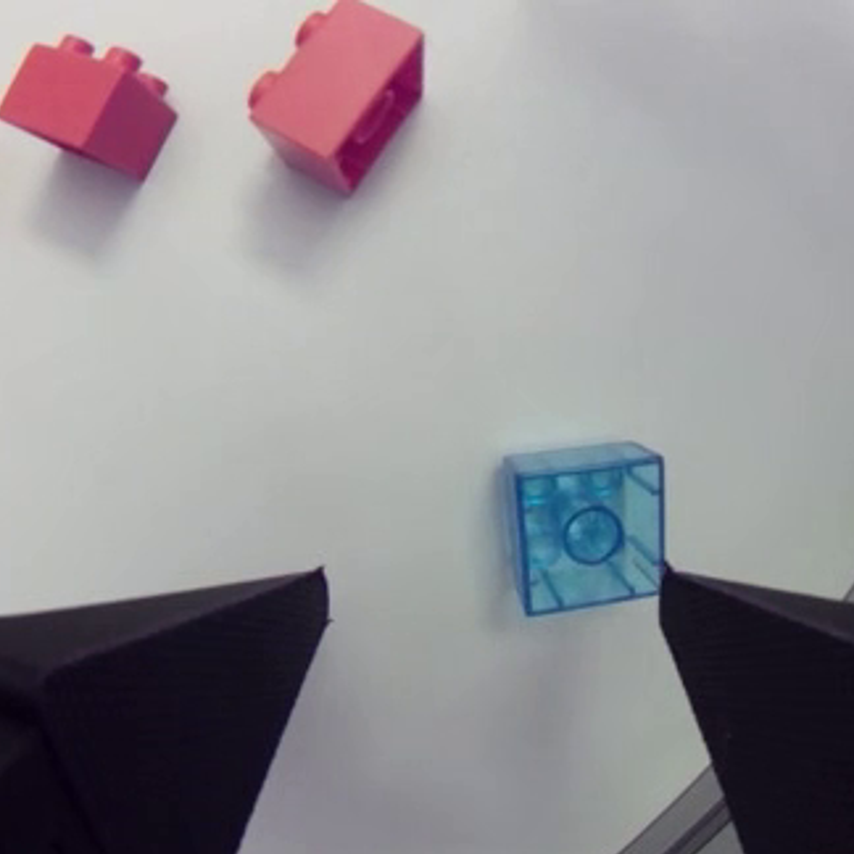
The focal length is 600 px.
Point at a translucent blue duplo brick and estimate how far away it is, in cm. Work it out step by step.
Location: (583, 491)
Endpoints: (511, 537), (662, 518)
Size in the image = √((662 − 511)² + (537 − 518)²) = 152 px
Physical size ≈ 3.1 cm
Depth = focal length × physical size / size in the image = 600 × 3.1 / 152 = 12.2 cm
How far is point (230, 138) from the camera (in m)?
0.120
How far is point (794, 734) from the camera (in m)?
0.062
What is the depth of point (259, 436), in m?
0.133
